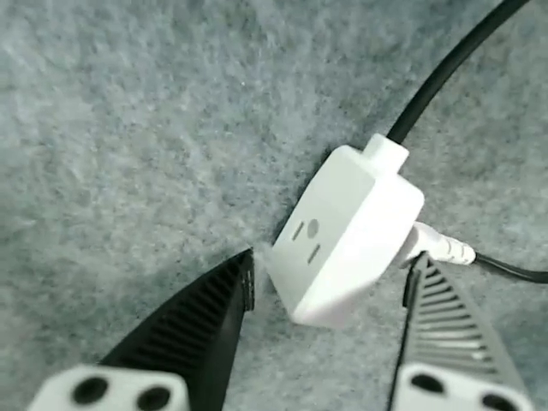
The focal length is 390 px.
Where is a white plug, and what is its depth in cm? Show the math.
Location: (348, 224)
Edges: (292, 318), (398, 145)
Apparent span = √((398 − 292)² + (318 − 145)²) = 203 px
True span ≈ 5.5 cm
Depth = focal length × true span / apparent span = 390 × 5.5 / 203 = 10.6 cm
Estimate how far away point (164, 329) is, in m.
0.091
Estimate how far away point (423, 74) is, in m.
0.106
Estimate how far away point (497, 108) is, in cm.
11.2
